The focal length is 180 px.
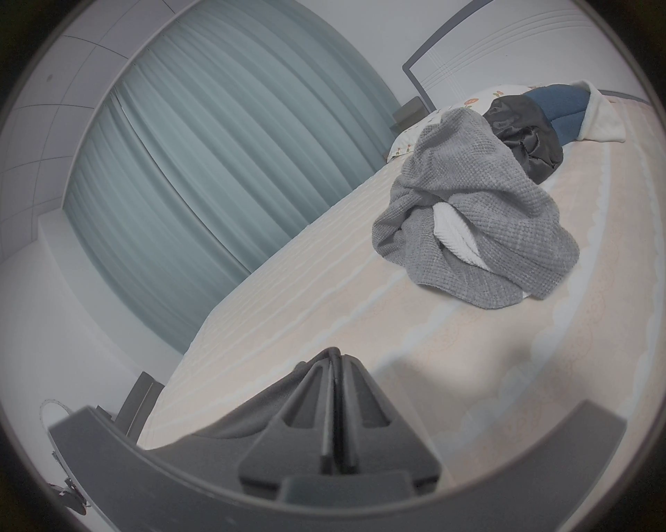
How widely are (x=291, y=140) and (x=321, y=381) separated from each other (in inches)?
52.11

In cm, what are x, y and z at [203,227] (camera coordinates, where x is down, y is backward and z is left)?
(-29.9, -117.2, 98.7)

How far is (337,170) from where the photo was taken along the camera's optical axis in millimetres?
1139

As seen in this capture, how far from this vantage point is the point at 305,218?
123.4 centimetres

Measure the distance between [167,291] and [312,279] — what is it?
1.904 meters

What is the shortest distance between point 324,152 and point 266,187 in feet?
1.512

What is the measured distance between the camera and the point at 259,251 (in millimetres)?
1287

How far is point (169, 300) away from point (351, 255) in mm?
2068

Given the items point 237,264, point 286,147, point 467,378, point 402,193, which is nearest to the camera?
point 467,378

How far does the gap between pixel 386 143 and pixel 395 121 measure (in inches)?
8.05

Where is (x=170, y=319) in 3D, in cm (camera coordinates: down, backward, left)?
(59.8, -154.9, 183.0)

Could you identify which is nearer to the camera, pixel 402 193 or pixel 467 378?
pixel 467 378

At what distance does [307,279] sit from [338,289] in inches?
4.91

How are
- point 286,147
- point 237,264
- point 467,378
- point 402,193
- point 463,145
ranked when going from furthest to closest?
point 237,264 > point 286,147 > point 402,193 > point 463,145 > point 467,378

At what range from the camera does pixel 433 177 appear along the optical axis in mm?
149

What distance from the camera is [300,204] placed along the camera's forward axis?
1.196 meters

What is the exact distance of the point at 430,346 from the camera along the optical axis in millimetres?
117

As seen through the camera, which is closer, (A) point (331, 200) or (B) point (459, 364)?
(B) point (459, 364)

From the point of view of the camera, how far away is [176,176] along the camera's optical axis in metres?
0.979

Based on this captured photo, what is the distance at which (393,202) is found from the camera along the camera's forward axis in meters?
0.216

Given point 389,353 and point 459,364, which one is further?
point 389,353

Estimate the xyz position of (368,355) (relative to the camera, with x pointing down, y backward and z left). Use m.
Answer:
(0.079, -0.147, -0.032)

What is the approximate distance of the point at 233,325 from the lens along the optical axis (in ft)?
1.599
